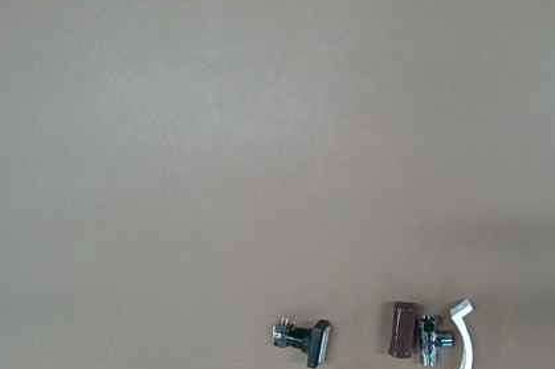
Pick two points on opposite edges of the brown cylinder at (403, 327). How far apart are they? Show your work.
True size: about 6.6 cm
Opposite edges: (400, 358), (407, 301)
Size in the image = sqrt((407 - 400)^2 + (358 - 301)^2) = 57 px
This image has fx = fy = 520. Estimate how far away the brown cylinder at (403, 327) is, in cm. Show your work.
Distance = focal length * true size / size in the image = 520 * 6.6 / 57 = 60.2 cm
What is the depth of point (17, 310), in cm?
62.4
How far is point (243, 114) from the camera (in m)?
0.58
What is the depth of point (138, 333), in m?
0.63
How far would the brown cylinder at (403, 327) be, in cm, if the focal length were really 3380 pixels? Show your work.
Distance = focal length * true size / size in the image = 3380 * 6.6 / 57 = 391.4 cm
